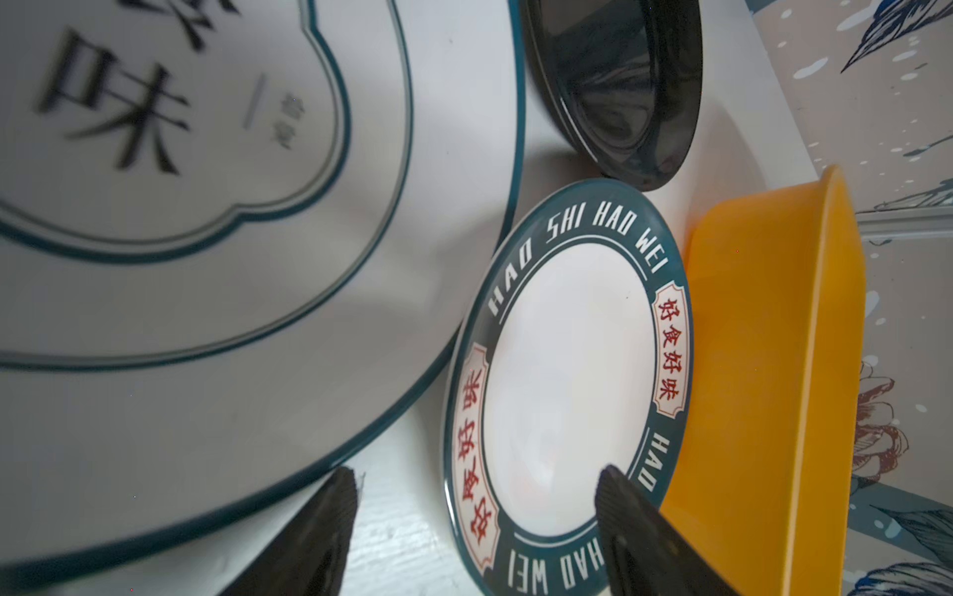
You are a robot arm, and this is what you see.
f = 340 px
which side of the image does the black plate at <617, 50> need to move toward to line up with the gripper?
Left

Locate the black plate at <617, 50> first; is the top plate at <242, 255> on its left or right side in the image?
Left

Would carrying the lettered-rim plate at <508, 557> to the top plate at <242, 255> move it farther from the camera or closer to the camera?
Closer

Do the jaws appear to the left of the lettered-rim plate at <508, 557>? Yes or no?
Yes

